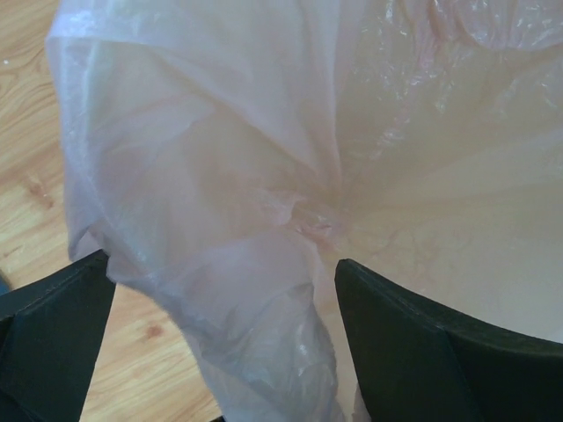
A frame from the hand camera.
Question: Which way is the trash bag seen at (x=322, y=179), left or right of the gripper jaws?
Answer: right

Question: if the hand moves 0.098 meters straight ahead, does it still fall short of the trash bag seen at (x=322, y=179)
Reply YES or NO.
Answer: YES

